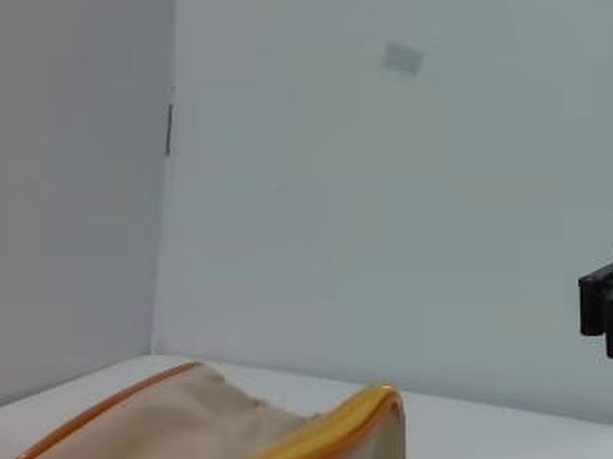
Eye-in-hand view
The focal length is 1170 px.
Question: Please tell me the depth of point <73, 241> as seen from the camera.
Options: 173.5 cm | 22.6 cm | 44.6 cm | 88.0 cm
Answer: 88.0 cm

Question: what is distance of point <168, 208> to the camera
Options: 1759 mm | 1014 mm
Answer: 1014 mm

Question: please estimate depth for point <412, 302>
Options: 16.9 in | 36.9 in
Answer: 36.9 in

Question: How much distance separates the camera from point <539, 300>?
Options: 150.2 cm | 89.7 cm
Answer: 89.7 cm

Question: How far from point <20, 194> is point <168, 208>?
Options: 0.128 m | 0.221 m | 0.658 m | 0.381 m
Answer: 0.221 m

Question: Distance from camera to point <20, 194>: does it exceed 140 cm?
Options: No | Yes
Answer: No

